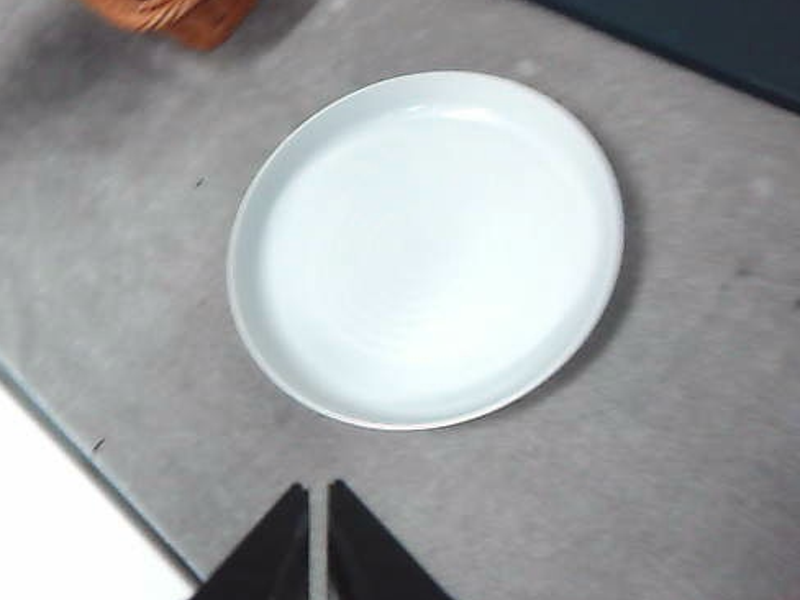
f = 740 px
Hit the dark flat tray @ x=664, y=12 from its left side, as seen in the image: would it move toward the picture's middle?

No

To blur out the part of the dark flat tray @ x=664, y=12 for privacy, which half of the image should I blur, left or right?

Right

